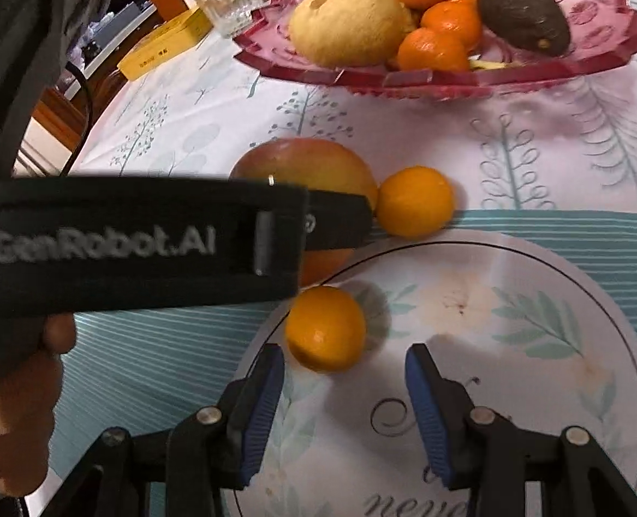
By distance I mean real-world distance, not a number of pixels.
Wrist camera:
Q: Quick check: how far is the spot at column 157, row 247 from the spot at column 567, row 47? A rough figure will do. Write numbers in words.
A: twenty-three centimetres
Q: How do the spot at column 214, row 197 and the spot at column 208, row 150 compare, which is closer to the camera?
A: the spot at column 214, row 197
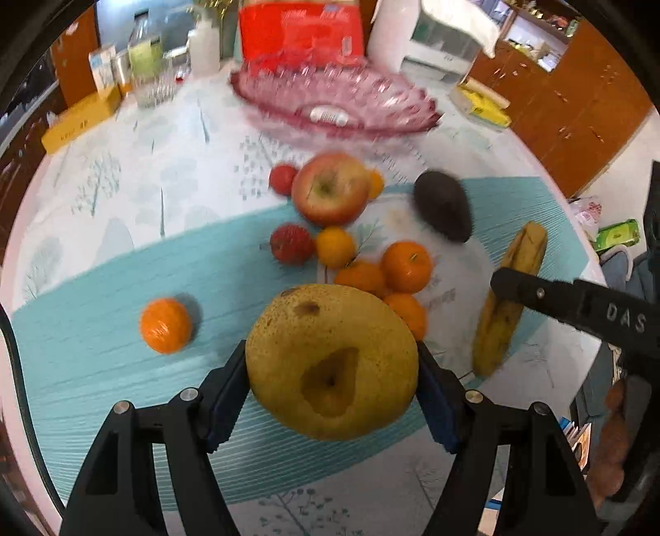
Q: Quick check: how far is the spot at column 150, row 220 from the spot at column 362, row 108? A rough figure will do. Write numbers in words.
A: thirty-three centimetres
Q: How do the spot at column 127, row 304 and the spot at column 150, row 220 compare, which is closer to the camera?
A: the spot at column 127, row 304
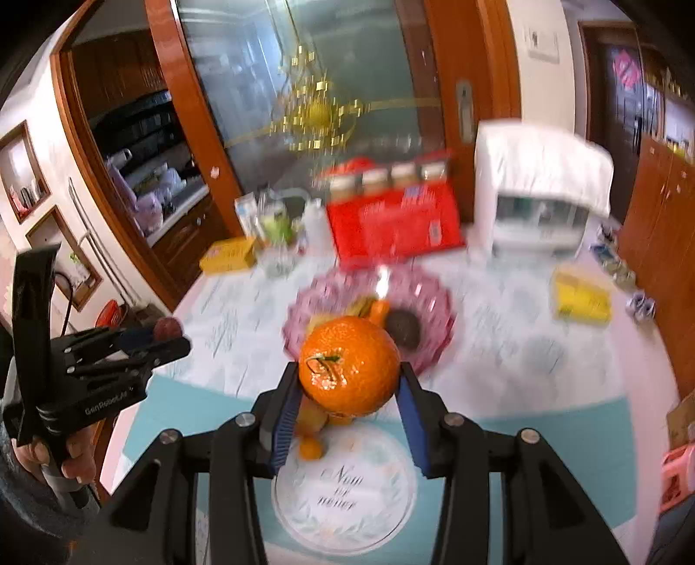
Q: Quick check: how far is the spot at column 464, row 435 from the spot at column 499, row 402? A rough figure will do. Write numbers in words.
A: thirty-four centimetres
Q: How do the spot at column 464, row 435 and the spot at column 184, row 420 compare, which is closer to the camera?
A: the spot at column 464, row 435
